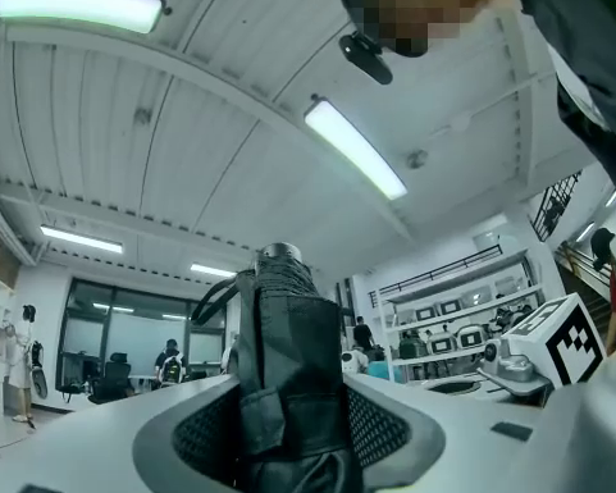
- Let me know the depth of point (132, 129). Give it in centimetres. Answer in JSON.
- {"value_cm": 120}
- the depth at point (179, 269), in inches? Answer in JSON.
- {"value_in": 133}
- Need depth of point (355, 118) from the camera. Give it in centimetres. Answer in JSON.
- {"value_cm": 155}
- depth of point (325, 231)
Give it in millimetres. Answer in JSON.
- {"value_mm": 2918}
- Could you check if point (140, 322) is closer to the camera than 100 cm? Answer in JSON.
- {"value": false}
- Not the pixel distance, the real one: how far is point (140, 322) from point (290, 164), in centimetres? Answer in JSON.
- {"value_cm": 414}
